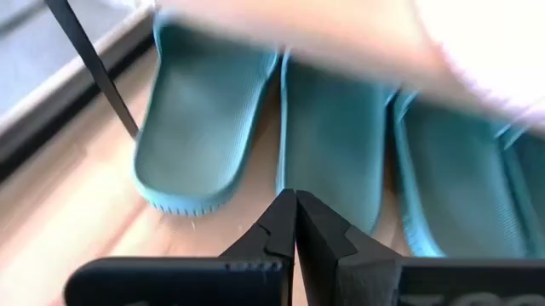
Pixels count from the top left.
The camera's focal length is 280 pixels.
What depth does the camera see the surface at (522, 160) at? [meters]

I'd estimate 0.234 m.

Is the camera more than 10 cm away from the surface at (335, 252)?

No.

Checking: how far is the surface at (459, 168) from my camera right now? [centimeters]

That's 22.6 cm.

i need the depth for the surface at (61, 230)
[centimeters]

Around 19.1 cm.

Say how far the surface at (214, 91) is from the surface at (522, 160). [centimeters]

The distance is about 26.9 cm.

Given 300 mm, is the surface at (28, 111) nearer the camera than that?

Yes.

